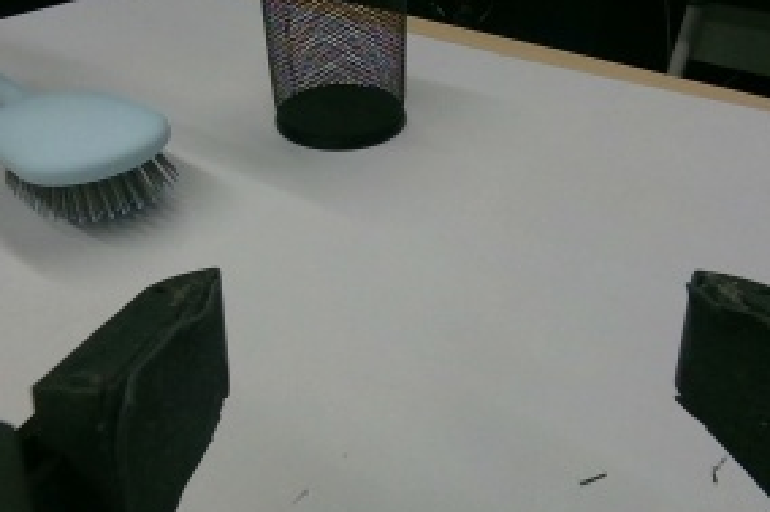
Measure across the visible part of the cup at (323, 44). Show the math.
True size ≈ 7.7 cm
Opposite edges: (267, 44), (405, 44)
Apparent size = 405 − 267 = 138 px
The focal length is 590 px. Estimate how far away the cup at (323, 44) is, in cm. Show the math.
Depth = focal length × true size ÷ apparent size = 590 × 7.7 ÷ 138 = 32.9 cm
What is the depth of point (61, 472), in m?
0.06
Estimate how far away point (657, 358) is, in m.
0.23
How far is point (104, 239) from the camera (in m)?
0.28
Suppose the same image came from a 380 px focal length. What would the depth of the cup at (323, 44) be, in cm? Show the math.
Depth = focal length × true size ÷ apparent size = 380 × 7.7 ÷ 138 = 21.2 cm
